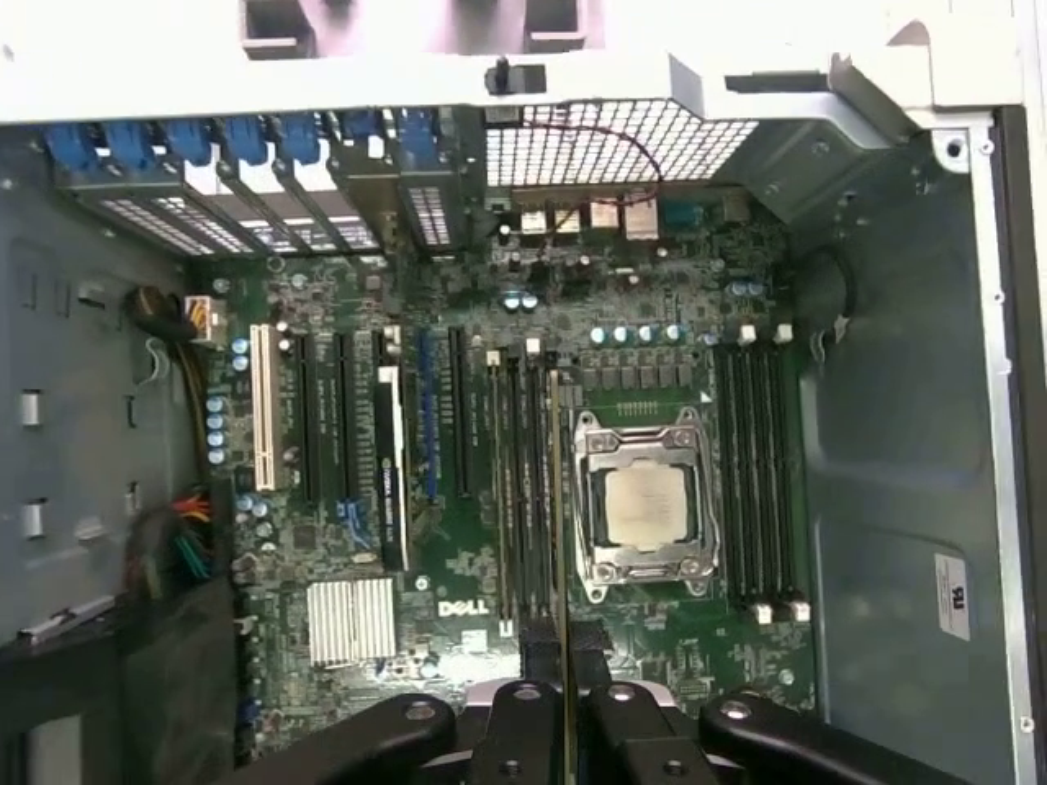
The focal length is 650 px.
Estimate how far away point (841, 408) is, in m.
0.324
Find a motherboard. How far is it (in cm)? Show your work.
Location: (470, 445)
Edge pixels: (238, 497), (798, 447)
Size in the image = sqrt((798 - 238)^2 + (497 - 447)^2) = 562 px
Physical size ≈ 30.2 cm
Depth = focal length * physical size / size in the image = 650 * 30.2 / 562 = 34.9 cm
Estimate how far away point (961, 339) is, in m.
0.229
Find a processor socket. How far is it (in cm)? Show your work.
Location: (645, 522)
Edge pixels: (639, 427), (649, 580)
Size in the image = sqrt((649 - 639)^2 + (580 - 427)^2) = 153 px
Physical size ≈ 8.2 cm
Depth = focal length * physical size / size in the image = 650 * 8.2 / 153 = 34.8 cm
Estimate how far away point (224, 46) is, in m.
0.369
